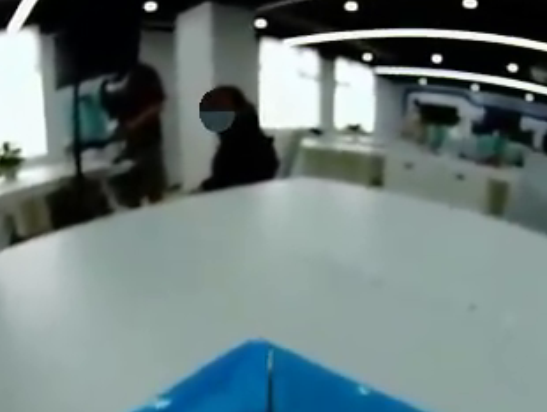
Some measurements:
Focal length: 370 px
As far as I can tell, point (175, 85) is 4.51 metres from the camera.
Looking at point (320, 131) and point (265, 82), what sits nearer the lens is point (265, 82).
The distance from the camera to point (313, 76) comes out to 5.75 metres.
In the real scene, point (313, 76) and point (265, 82) are separated by 0.98 metres, point to point.
As far as I can tell, point (362, 110) is 5.99 metres from the camera.
Of point (323, 75) and point (46, 124), the shallower in depth is point (46, 124).
